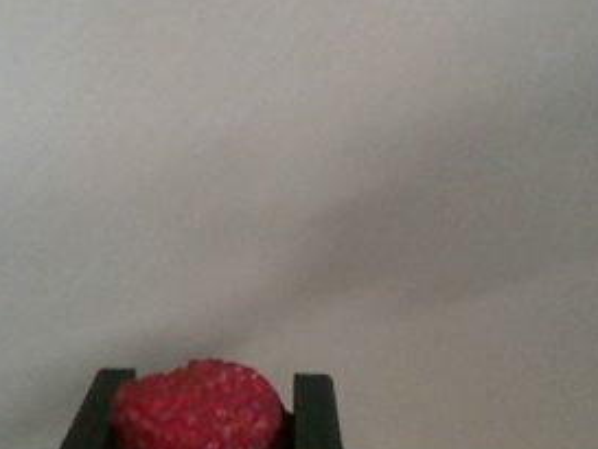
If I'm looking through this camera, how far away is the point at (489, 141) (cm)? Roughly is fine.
20 centimetres.
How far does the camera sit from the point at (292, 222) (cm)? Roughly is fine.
The depth is 21 centimetres.
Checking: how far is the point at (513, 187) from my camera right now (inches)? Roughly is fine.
The point at (513, 187) sits about 8 inches away.
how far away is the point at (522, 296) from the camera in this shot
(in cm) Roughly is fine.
Approximately 22 centimetres.
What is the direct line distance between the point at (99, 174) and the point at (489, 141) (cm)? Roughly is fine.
The distance is about 9 centimetres.
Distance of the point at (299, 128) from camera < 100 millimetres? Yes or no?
No
